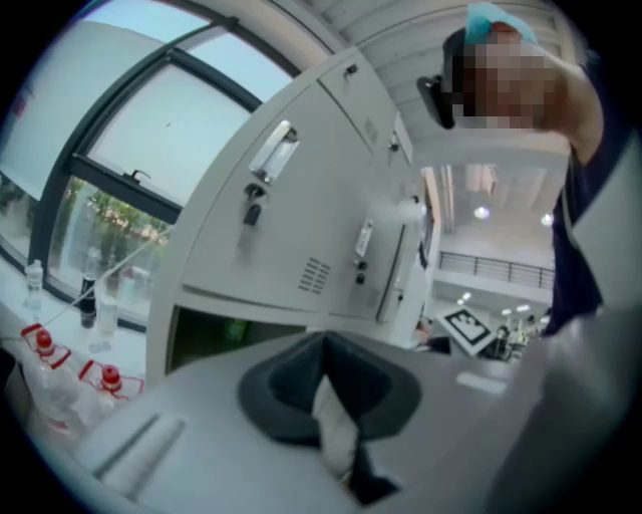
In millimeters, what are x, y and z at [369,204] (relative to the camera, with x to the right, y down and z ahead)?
(129, -143, 384)

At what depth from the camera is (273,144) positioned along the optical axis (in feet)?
0.606

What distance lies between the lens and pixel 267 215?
203 mm

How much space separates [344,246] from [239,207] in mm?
228

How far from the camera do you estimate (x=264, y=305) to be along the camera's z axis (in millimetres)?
224

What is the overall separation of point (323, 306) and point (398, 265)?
390mm

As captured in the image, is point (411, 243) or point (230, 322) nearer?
point (230, 322)

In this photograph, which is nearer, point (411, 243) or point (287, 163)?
point (287, 163)

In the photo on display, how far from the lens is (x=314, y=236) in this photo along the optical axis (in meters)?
0.269

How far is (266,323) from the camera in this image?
0.429 m

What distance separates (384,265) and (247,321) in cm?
50.5

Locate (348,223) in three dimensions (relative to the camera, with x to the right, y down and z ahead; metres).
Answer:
(0.061, -0.076, 0.332)

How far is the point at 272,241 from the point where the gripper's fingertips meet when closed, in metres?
0.152

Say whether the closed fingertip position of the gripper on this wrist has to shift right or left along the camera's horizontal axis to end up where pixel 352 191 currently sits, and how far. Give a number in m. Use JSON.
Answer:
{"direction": "right", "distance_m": 0.063}

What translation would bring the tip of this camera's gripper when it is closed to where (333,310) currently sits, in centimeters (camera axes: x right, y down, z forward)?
(2.0, 7.3, 23.4)

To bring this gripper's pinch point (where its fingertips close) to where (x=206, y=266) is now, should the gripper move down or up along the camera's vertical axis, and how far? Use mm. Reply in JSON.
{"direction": "up", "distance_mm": 42}

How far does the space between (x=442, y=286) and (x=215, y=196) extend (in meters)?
6.792

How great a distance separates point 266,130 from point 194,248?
0.189 metres

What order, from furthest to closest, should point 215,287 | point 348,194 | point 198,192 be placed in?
1. point 348,194
2. point 215,287
3. point 198,192

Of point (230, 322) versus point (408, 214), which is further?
point (408, 214)

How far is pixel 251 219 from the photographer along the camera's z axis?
156 mm

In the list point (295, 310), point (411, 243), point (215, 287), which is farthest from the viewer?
point (411, 243)

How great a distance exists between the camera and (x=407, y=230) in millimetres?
611

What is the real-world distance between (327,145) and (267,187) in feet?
0.531

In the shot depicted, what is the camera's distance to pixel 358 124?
312 mm

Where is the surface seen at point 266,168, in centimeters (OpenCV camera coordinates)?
(-7.7, -12.5, 18.6)

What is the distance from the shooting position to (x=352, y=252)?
1.177 ft
